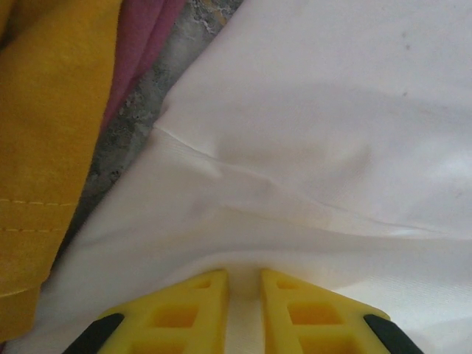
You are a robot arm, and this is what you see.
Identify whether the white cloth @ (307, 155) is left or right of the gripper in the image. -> Right, no doubt.
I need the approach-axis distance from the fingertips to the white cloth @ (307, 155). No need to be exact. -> I'd say 1 inch.
